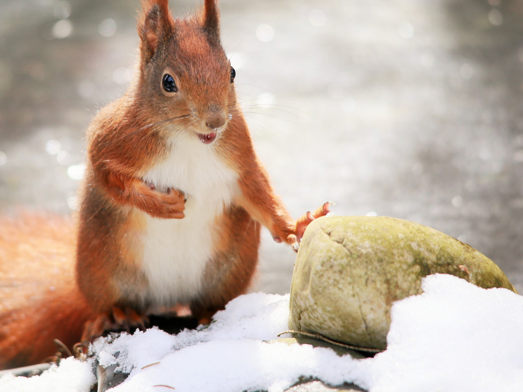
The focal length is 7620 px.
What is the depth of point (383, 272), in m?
4.031
